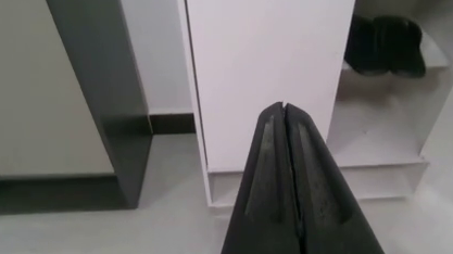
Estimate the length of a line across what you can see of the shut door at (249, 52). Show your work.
Actual span: about 22.9 cm
Edge pixels: (191, 52), (343, 52)
Apparent span = 343 - 191 = 152 px
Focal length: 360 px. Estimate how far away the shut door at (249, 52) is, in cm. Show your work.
Depth = focal length * actual span / apparent span = 360 * 22.9 / 152 = 54.2 cm
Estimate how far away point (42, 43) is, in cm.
50.5
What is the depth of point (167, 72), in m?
0.841
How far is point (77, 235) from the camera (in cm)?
73.5
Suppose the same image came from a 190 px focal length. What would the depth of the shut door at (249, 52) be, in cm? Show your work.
Depth = focal length * actual span / apparent span = 190 * 22.9 / 152 = 28.6 cm
